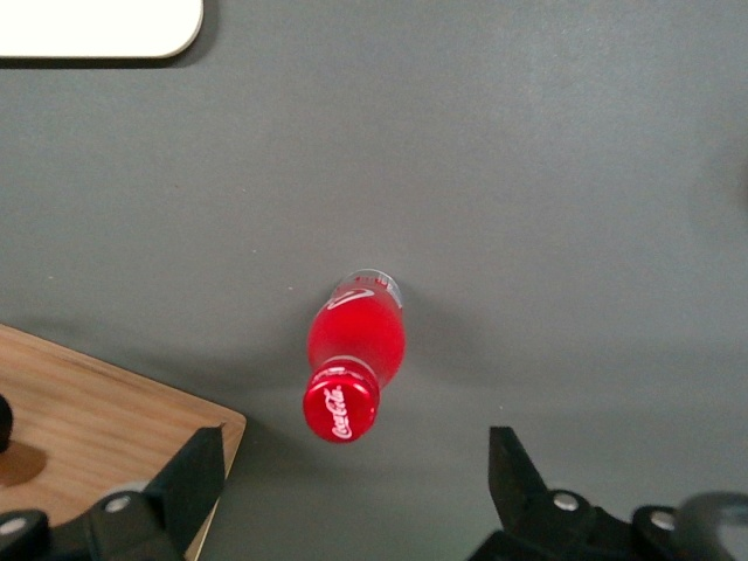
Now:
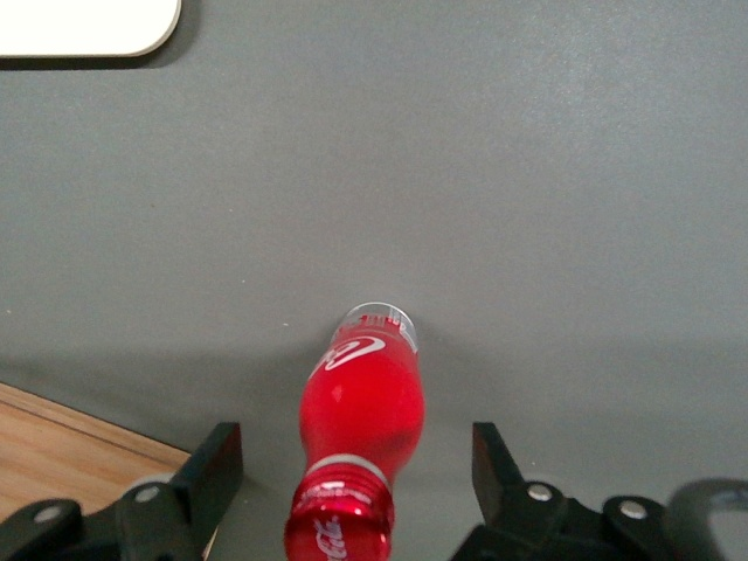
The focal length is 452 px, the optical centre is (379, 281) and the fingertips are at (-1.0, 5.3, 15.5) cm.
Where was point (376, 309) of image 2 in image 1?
[368, 273]
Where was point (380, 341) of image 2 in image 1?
[370, 291]
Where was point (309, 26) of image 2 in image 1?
[311, 33]
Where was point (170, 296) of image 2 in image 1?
[190, 263]
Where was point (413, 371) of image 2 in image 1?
[397, 316]
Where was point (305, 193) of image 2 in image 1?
[308, 176]
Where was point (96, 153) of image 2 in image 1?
[128, 141]
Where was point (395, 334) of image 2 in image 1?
[383, 290]
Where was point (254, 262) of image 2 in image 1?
[263, 234]
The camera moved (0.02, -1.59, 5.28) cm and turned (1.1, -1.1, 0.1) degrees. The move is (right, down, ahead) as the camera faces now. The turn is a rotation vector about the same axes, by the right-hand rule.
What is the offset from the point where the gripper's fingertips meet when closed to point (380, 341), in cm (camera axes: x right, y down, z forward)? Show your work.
Same point in image 1: (370, 291)
Lens distortion: small
With the camera's turn undone = (370, 291) rotated by (-1.1, 1.1, -0.1) degrees = (379, 300)
Parallax in y = 300 - 341 = -41 px
Pixels from centre = 300 - 281 = 19 px
Depth = (focal length * move down - pixels from centre * move ahead) / parallax = (452 * (-1.59) - 19 * 5.28) / (-41) = (-718.68 - 100.32) / (-41) = -819 / (-41) = 20.0 cm
Right of the camera = (x - centre x) * depth / focal length = (380 - 379) * 20.0 / 452 = 0.0 cm
Down from the camera = (y - centre y) * depth / focal length = (341 - 281) * 20.0 / 452 = 2.7 cm
Offset = (right, down, depth) - fingertips = (0.0, 2.7, 20.0) - (-1.0, 5.3, 15.5) = (1.0, -2.6, 4.5) cm
Between the fingers? no
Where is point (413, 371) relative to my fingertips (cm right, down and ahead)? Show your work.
Same point in image 1: (397, 316)
Lens distortion: small
With the camera's turn undone = (397, 316) rotated by (-1.1, 1.1, -0.1) degrees = (406, 325)
Parallax in y = 325 - 371 = -46 px
Pixels from centre = 325 - 281 = 44 px
Depth = (focal length * move down - pixels from centre * move ahead) / parallax = (452 * (-1.59) - 44 * 5.28) / (-46) = (-718.68 - 232.32) / (-46) = -951 / (-46) = 20.7 cm
Right of the camera = (x - centre x) * depth / focal length = (413 - 379) * 20.7 / 452 = 1.6 cm
Down from the camera = (y - centre y) * depth / focal length = (371 - 281) * 20.7 / 452 = 4.1 cm
Offset = (right, down, depth) - fingertips = (1.6, 4.1, 20.7) - (-1.0, 5.3, 15.5) = (2.6, -1.2, 5.2) cm
Between the fingers? no
